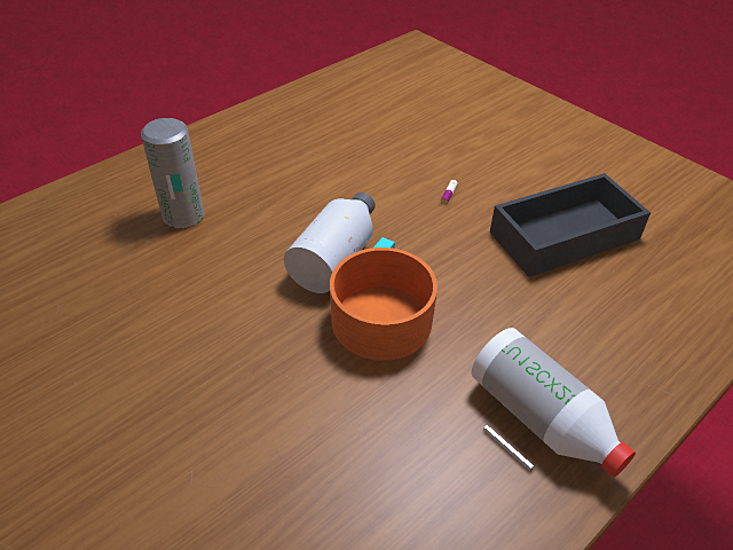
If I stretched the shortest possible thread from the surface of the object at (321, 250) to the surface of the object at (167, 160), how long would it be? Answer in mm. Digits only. 151
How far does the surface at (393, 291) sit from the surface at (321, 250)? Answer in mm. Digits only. 102
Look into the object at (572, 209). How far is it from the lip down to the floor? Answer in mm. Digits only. 37
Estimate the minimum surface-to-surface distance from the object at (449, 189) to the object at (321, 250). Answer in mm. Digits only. 103
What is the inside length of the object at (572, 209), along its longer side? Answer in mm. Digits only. 156
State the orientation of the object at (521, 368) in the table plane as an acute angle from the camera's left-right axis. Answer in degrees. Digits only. 52
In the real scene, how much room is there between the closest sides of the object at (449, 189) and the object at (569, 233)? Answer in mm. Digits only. 73
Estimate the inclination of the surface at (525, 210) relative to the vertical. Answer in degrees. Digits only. 0
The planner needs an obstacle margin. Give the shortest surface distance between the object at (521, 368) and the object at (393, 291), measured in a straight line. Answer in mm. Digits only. 69
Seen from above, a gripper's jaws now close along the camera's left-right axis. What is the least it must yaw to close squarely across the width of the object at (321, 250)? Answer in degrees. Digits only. 26
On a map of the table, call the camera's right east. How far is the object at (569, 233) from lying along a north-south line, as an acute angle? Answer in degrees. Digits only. 65
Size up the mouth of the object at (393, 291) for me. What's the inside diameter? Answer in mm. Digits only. 104
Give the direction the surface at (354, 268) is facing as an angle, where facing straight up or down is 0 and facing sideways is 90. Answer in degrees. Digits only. 89
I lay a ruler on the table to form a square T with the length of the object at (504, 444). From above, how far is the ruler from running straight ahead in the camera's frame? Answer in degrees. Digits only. 49
